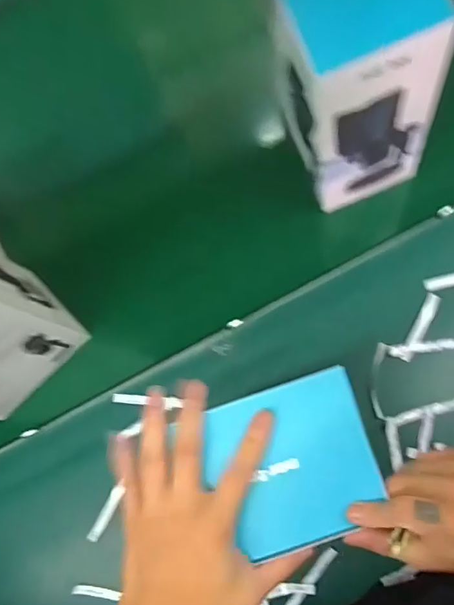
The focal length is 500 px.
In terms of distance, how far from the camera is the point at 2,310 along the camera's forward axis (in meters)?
0.500

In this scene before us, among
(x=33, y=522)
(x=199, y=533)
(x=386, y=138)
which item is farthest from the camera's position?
(x=33, y=522)

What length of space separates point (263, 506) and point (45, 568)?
457mm

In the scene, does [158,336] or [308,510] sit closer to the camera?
[308,510]

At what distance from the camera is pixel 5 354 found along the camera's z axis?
1.839 ft

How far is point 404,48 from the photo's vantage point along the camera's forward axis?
0.410 metres

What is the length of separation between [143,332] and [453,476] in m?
0.579

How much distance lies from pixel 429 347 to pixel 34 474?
1.710 ft

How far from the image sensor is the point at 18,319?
53.1 centimetres

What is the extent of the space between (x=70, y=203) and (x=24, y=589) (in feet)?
1.707

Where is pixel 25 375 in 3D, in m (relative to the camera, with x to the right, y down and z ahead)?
(-0.225, 0.091, 0.612)

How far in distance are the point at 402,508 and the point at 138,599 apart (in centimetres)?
18.0

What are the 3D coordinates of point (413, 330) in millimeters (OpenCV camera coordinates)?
(216, 34, 563)

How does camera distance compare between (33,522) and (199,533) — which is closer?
(199,533)

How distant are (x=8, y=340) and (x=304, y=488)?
35.1 cm

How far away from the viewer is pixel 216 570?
305mm

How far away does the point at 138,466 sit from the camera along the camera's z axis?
0.348 metres

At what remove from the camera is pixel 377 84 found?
1.437 ft

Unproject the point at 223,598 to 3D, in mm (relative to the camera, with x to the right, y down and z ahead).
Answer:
(-3, 194, 302)

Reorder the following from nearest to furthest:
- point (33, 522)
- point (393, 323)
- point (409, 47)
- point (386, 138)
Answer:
1. point (409, 47)
2. point (386, 138)
3. point (393, 323)
4. point (33, 522)

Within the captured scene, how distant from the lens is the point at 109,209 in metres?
0.776

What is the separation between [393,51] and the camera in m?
0.412
